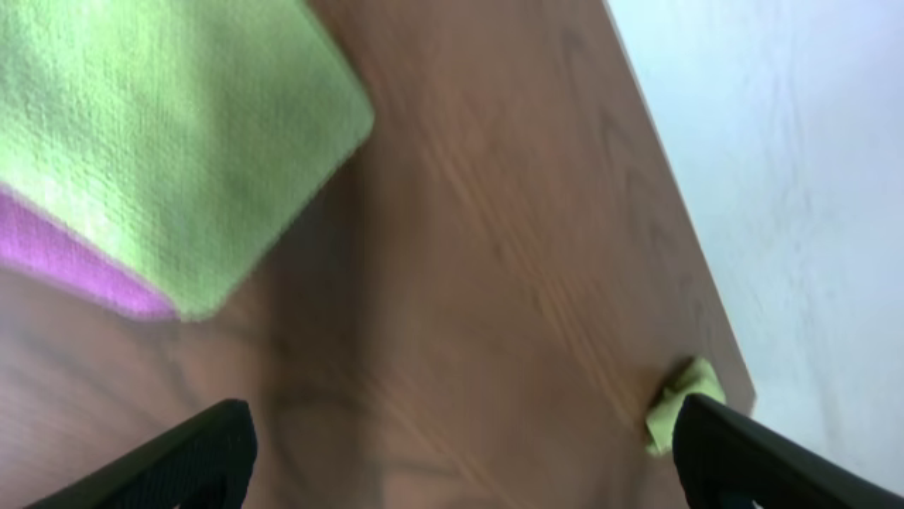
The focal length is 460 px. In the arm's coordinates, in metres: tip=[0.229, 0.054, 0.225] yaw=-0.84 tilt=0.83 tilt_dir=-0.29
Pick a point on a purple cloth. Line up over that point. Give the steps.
Purple cloth: at (43, 252)
Spot straight below the gripper: (179, 292)
Gap right in the image: about -0.060 m
Gap up in the image: about 0.029 m
Image right, in the arm's axes = (cos(yaw), sin(yaw)) = (cos(-0.84), sin(-0.84)) = (0.667, -0.745)
Image up, in the arm's axes = (-sin(yaw), cos(yaw)) = (0.745, 0.667)
Move = gap right * image right + gap up * image up = -0.060 * (0.667, -0.745) + 0.029 * (0.745, 0.667) = (-0.018, 0.064) m
Goal = tip + move = (0.229, 0.054) + (-0.018, 0.064) = (0.211, 0.118) m
Distance to move = sqrt((-0.018)^2 + 0.064^2) = 0.066 m
Lined up already (within 0.02 m)? 0.066 >= 0.02, so no
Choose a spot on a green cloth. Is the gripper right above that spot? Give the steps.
Green cloth: at (187, 115)
Spot straight below the gripper: (179, 292)
Gap right in the image: about -0.017 m
Gap up in the image: about 0.083 m
Image right, in the arm's axes = (cos(yaw), sin(yaw)) = (cos(-0.84), sin(-0.84)) = (0.667, -0.745)
Image up, in the arm's axes = (-sin(yaw), cos(yaw)) = (0.745, 0.667)
Move = gap right * image right + gap up * image up = -0.017 * (0.667, -0.745) + 0.083 * (0.745, 0.667) = (0.050, 0.068) m
Goal = tip + move = (0.229, 0.054) + (0.050, 0.068) = (0.279, 0.122) m
Distance to move = sqrt(0.050^2 + 0.068^2) = 0.084 m
Lined up (within 0.02 m)? 0.084 >= 0.02, so no
